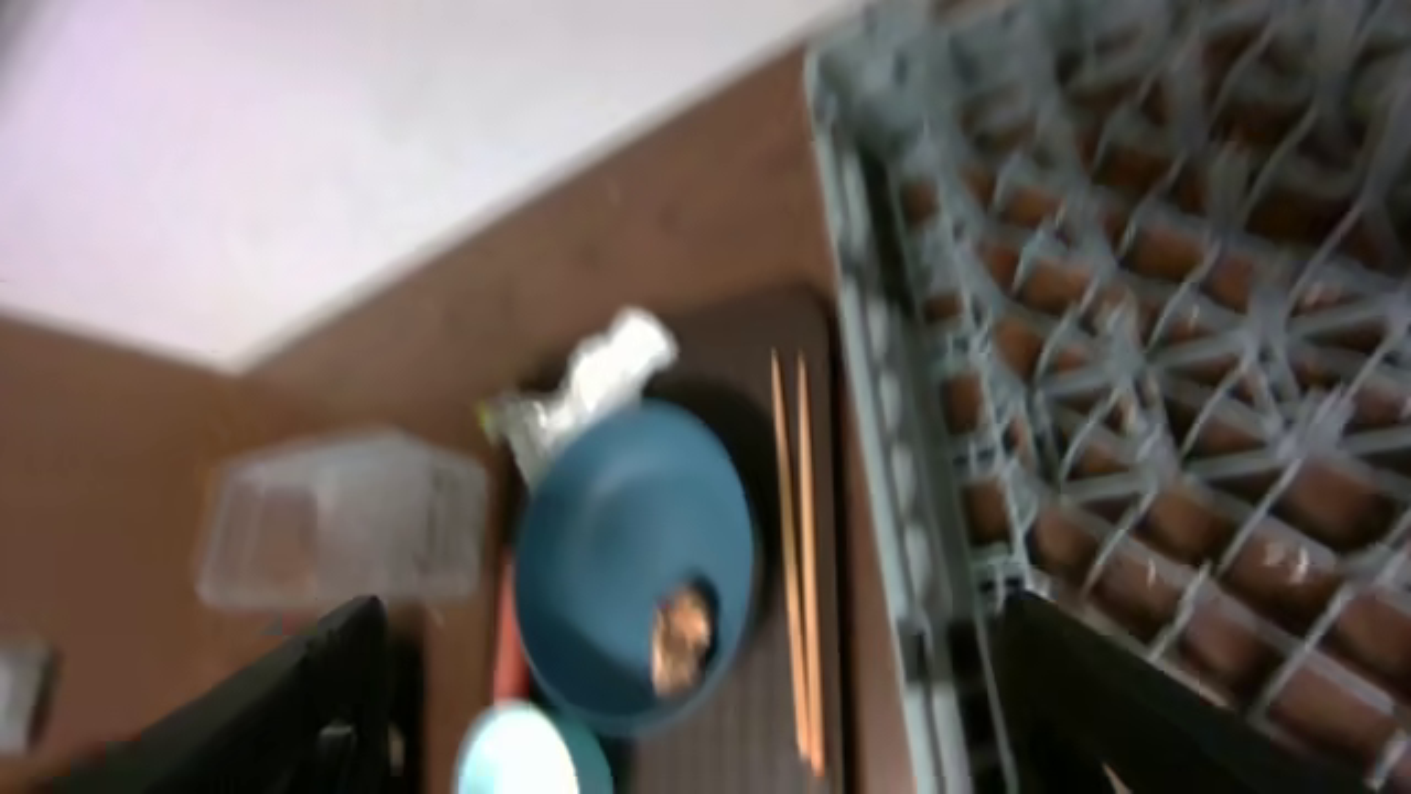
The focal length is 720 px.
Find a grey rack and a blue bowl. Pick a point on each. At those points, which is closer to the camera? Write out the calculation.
Grey rack: pixel (1114, 168), depth ~ 38.0 cm
Blue bowl: pixel (633, 526), depth ~ 51.9 cm
Compare the depths: 38.0 < 51.9
Closer: grey rack
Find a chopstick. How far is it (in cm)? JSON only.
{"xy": [781, 420], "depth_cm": 47.0}
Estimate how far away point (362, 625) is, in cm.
8.4
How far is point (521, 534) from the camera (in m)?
0.516
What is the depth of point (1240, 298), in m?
0.330
